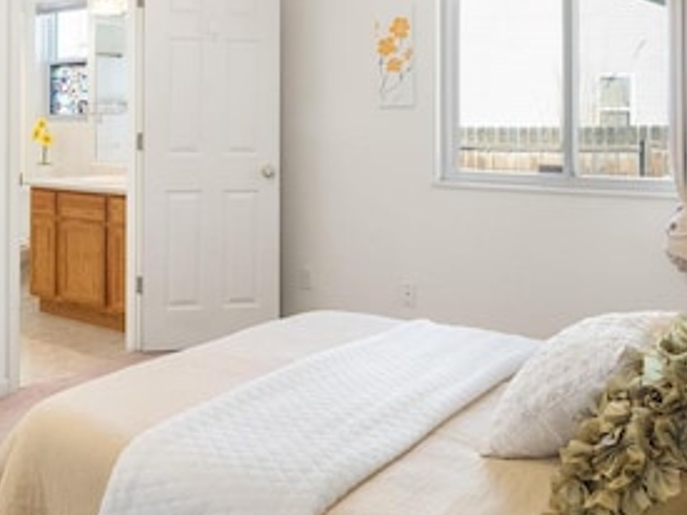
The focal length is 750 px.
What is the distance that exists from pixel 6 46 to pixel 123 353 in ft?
5.48

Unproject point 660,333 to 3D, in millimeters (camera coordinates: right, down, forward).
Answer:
(539, 120, 1362)

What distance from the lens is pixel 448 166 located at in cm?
380

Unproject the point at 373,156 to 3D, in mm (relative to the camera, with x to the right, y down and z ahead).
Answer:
(150, -547, 3925)

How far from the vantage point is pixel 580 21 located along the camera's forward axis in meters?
3.41

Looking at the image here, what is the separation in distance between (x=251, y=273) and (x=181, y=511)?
2.83m

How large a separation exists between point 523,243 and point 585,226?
294 mm

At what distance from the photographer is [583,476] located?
1.18 metres

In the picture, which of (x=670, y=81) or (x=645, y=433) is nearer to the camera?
(x=645, y=433)

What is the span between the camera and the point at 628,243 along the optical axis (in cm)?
333

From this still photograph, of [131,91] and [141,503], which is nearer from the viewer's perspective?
[141,503]

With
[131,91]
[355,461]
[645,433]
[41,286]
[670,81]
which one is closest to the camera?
[645,433]

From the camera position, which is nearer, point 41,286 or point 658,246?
point 658,246

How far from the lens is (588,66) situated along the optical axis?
3437mm

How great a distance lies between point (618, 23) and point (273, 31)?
1719mm

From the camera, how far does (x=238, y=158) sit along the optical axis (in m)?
3.96

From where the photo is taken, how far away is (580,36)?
11.2 feet

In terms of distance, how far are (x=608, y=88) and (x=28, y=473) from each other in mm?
2877

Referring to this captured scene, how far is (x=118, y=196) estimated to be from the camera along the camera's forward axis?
13.6ft

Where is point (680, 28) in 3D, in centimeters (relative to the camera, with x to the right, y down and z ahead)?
(134, -92, 300)

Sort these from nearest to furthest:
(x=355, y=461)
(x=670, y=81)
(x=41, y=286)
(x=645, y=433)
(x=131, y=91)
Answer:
(x=645, y=433), (x=355, y=461), (x=670, y=81), (x=131, y=91), (x=41, y=286)

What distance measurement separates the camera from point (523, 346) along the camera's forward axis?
211cm

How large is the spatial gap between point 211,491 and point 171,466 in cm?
10
